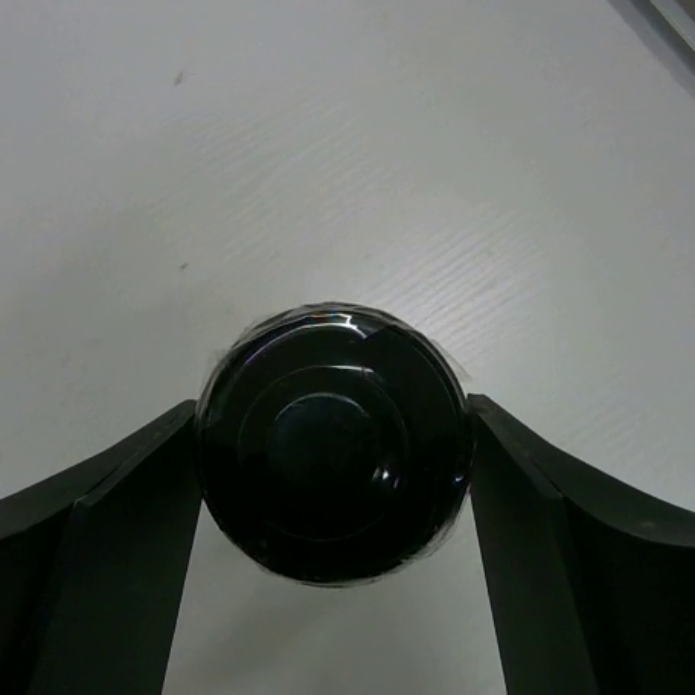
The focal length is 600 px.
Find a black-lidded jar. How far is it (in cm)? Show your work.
Pixel: (334, 435)
Endpoints: (334, 304), (334, 584)
Size in pixels = 584 - 304 = 280 px
Physical size ≈ 5.8 cm
Depth = focal length × physical size / size in pixels = 600 × 5.8 / 280 = 12.4 cm
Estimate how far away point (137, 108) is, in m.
0.271
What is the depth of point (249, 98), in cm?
27.1
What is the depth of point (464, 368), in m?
0.243
